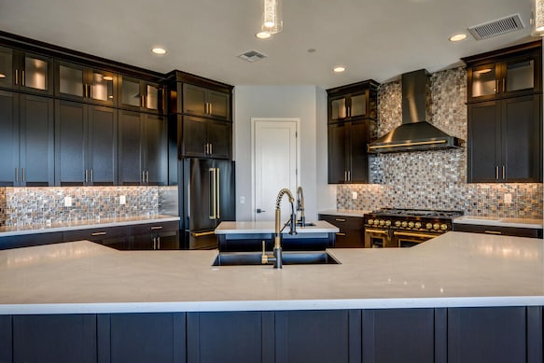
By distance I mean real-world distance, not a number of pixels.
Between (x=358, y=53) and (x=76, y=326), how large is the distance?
3.90 metres

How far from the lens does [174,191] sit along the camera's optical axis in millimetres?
4641

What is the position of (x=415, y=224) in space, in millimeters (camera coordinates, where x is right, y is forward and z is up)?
(1834, 4218, -551)

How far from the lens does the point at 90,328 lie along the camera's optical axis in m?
1.28

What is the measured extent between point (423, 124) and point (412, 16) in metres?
1.80

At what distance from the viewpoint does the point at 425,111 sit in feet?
15.2

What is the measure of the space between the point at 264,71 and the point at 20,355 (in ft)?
13.2

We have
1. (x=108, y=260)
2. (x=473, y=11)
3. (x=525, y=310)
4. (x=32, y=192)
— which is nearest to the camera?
(x=525, y=310)

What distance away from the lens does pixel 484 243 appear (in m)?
2.30

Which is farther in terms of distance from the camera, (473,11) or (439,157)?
(439,157)

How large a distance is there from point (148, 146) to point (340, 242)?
10.3ft

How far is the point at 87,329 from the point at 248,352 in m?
0.66

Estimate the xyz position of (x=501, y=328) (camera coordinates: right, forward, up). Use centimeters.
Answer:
(98, 141, -63)

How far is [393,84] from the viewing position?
17.0 feet

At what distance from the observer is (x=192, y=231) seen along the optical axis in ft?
14.9

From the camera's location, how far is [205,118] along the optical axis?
15.9 ft

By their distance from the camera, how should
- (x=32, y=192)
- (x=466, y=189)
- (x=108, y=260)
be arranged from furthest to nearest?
(x=466, y=189) > (x=32, y=192) > (x=108, y=260)

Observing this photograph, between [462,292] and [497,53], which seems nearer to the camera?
[462,292]

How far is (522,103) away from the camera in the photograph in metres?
3.86

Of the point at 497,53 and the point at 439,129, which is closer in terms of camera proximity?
the point at 497,53

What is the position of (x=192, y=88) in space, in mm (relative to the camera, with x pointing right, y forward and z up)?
(-1153, 4711, 1351)

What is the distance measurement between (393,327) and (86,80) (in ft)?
13.9

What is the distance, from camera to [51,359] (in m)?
1.27
